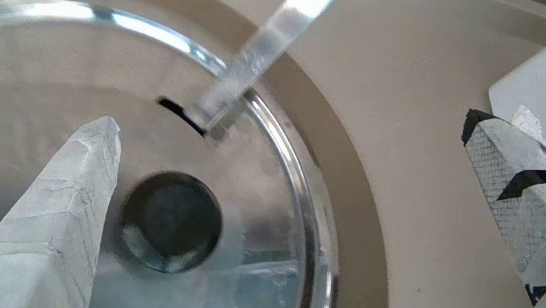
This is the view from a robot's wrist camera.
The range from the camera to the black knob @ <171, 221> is 7.9 in.
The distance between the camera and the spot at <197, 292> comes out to 8.0 in.
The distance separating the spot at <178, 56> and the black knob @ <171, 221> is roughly 3.6 in.
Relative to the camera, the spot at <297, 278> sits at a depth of 8.9 in.
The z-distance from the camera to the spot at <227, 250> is 8.6 in.
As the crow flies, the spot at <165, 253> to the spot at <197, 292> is 0.9 in.
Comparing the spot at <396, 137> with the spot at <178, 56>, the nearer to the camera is the spot at <178, 56>.
